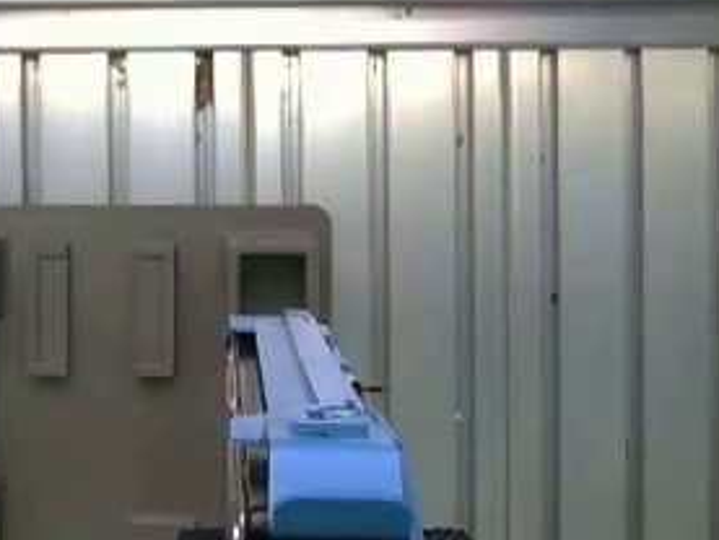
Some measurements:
Q1. I want to know how far the spot at pixel 561,382 is from the camera. (in cm) Just the number.
A1. 50.0

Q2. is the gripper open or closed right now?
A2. it's hard to tell from this angle, since no gap between separate fingers is clearly visible.

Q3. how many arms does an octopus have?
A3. eight arms

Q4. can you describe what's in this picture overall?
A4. a blue mechanical part comes in from the bottom of the view, in front of a flat grey-brown piece with rectangular recesses. behind it all is a pale, ridged metallic-looking surface with a few dark marks and a rusty-looking spot.

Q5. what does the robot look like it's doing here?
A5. it seems to be lining up with a square recess in the grey-brown piece, though the exact task isn't clear.

Q6. Depth estimate for the spot at pixel 369,188, please. (in cm) Just the number.
A6. 48.1

